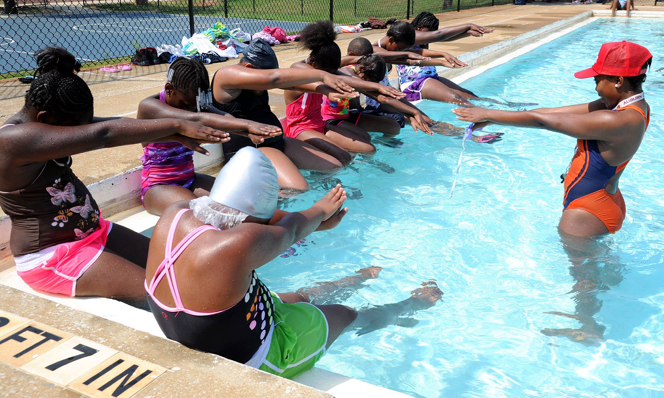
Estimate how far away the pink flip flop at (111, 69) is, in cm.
971.1
